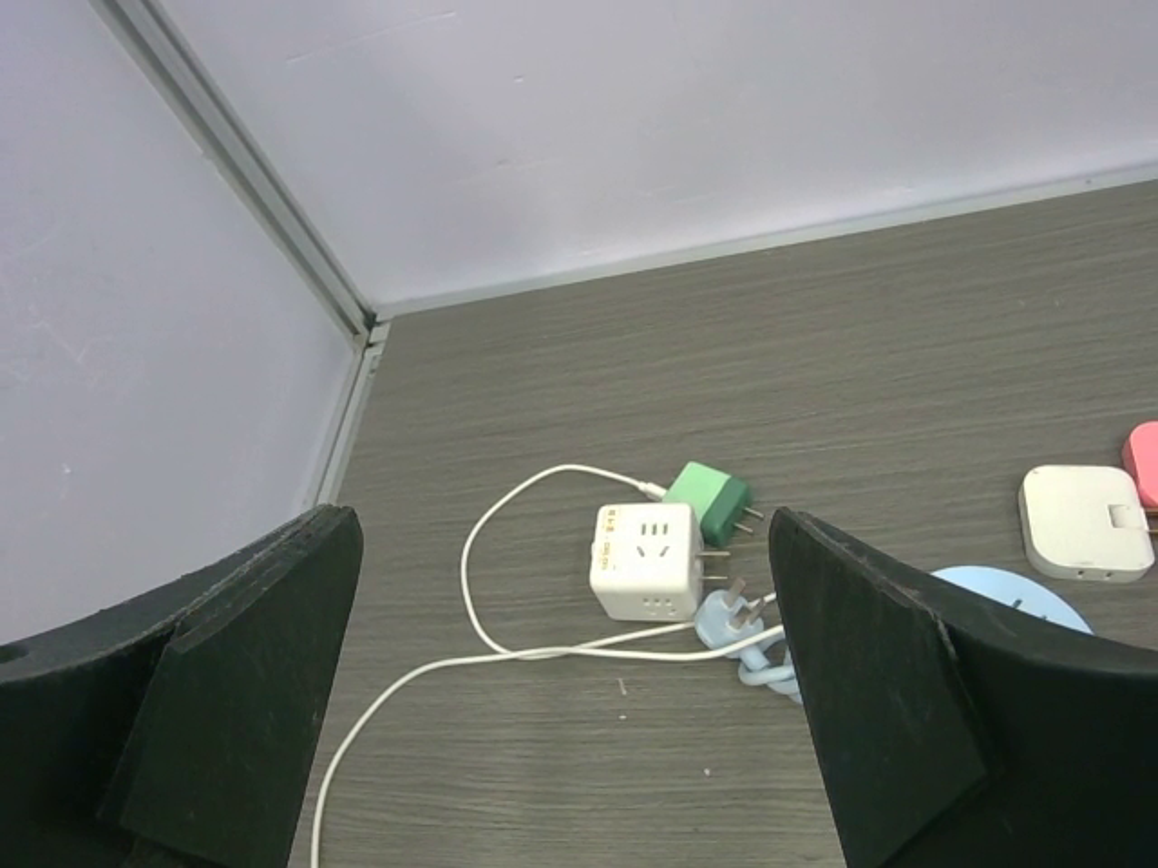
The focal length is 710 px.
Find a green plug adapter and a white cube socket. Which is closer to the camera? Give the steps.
Green plug adapter: at (717, 496), depth: about 44.3 cm
White cube socket: at (1082, 516), depth: about 38.4 cm
Compare the depths: 38.4 < 44.3
Closer: white cube socket
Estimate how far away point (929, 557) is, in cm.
41.1
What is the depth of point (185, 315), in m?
0.531
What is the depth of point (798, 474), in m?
0.467
